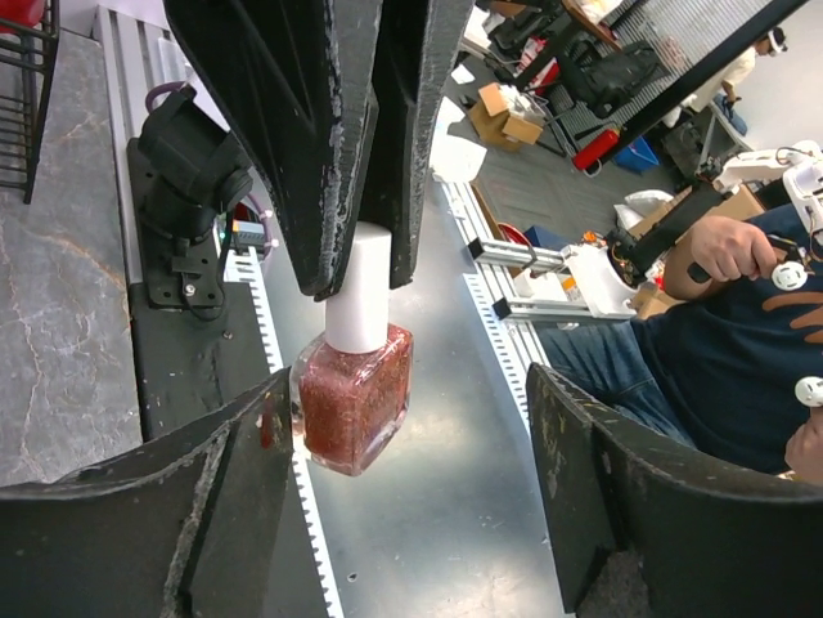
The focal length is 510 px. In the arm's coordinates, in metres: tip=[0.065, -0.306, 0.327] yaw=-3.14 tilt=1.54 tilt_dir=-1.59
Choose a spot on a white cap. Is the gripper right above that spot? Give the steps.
White cap: at (358, 308)
Going straight down, the gripper lands at: (413, 373)
Error right in the picture ≈ -0.030 m
Error up in the picture ≈ -0.002 m
Picture right, in the arm's axes = (cos(yaw), sin(yaw)) = (cos(-3.14), sin(-3.14)) = (-1.000, -0.002)
Picture up, in the arm's axes = (-sin(yaw), cos(yaw)) = (0.002, -1.000)
Move = error right * picture right + error up * picture up = -0.030 * (-1.000, -0.002) + (-0.002) * (0.002, -1.000) = (0.030, 0.002) m
New position = tip + move = (0.065, -0.306) + (0.030, 0.002) = (0.095, -0.304) m
Distance to move = sqrt(0.030^2 + 0.002^2) = 0.030 m
Lined up (within 0.02 m)? 0.030 >= 0.02, so no
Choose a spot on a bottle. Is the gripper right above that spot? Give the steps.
Bottle: at (350, 376)
Going straight down, the gripper lands at: (413, 373)
Error right in the picture ≈ -0.025 m
Error up in the picture ≈ -0.015 m
Picture right, in the arm's axes = (cos(yaw), sin(yaw)) = (cos(-3.14), sin(-3.14)) = (-1.000, -0.002)
Picture up, in the arm's axes = (-sin(yaw), cos(yaw)) = (0.002, -1.000)
Move = error right * picture right + error up * picture up = -0.025 * (-1.000, -0.002) + (-0.015) * (0.002, -1.000) = (0.025, 0.015) m
New position = tip + move = (0.065, -0.306) + (0.025, 0.015) = (0.090, -0.291) m
Distance to move = sqrt(0.025^2 + 0.015^2) = 0.029 m
Lined up (within 0.02 m)? 0.029 >= 0.02, so no
